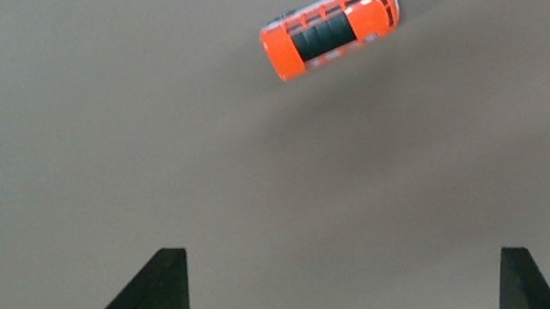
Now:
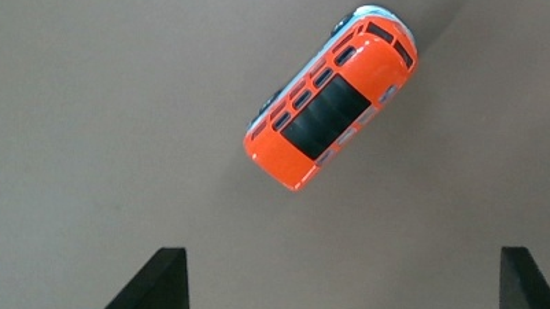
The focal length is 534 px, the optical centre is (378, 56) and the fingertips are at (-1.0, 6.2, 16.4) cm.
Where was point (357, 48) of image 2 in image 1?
[362, 0]
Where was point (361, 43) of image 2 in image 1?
out of view
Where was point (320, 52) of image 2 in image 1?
out of view
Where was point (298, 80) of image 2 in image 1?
[314, 6]
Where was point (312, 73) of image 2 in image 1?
[325, 5]
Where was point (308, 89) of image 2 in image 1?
[320, 14]
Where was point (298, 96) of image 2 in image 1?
[310, 16]
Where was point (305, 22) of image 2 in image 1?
out of view
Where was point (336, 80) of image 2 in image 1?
[341, 15]
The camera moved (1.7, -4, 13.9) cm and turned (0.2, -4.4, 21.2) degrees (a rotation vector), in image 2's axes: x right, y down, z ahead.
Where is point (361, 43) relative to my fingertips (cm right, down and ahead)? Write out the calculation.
In image 1: out of view, so can't triangulate
Depth ≈ 31.1 cm
Right of the camera = (x - centre x) * depth / focal length = (361 - 378) * 31.1 / 534 = -1.0 cm
Down from the camera = (y - centre y) * depth / focal length = (43 - 56) * 31.1 / 534 = -0.8 cm
Offset = (right, down, depth) - fingertips = (-1.0, -0.8, 31.1) - (-1.0, 6.2, 16.4) = (0.0, -7.0, 14.7) cm
Would closing now pinch that exact spot? no
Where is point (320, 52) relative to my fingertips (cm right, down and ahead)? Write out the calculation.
In image 1: out of view, so can't triangulate
Depth ≈ 33.4 cm
Right of the camera = (x - centre x) * depth / focal length = (320 - 378) * 33.4 / 534 = -3.6 cm
Down from the camera = (y - centre y) * depth / focal length = (52 - 56) * 33.4 / 534 = -0.3 cm
Offset = (right, down, depth) - fingertips = (-3.6, -0.3, 33.4) - (-1.0, 6.2, 16.4) = (-2.6, -6.5, 17.0) cm
Would closing now pinch that exact spot? no
